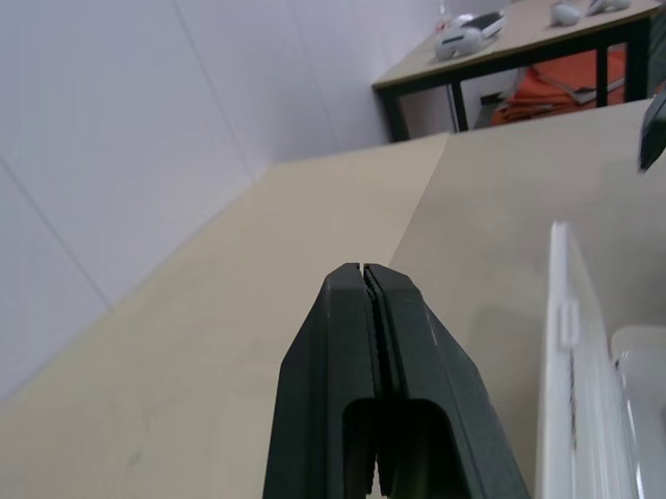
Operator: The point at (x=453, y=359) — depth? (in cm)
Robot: 6.7 centimetres.
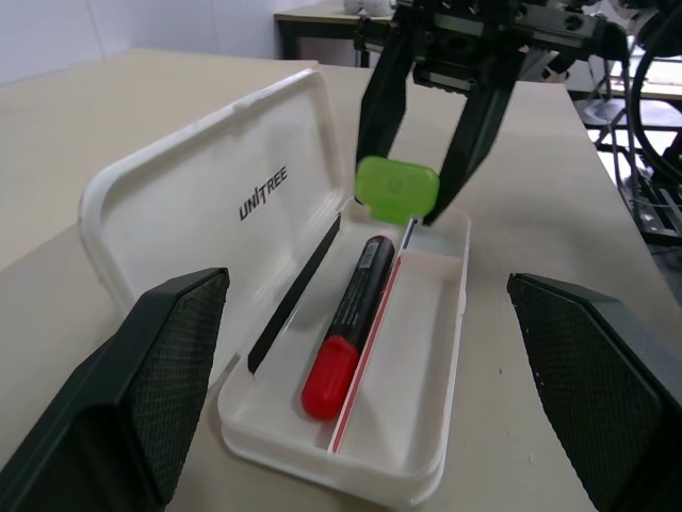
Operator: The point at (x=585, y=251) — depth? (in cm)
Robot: 26.9 centimetres.
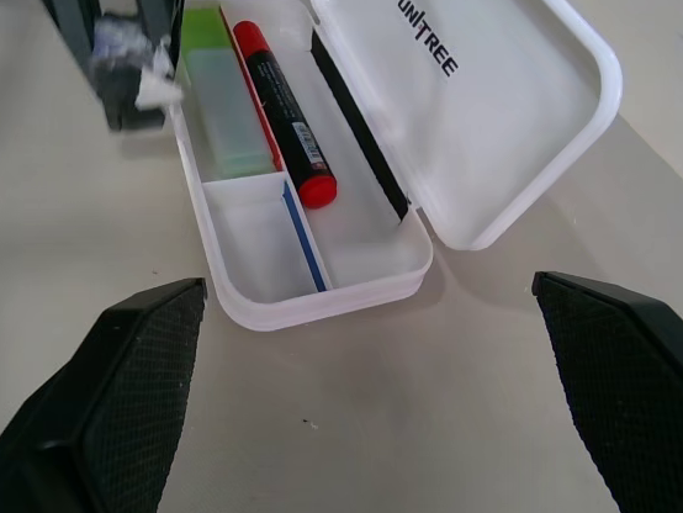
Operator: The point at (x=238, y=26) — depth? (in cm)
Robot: 26.6 centimetres.
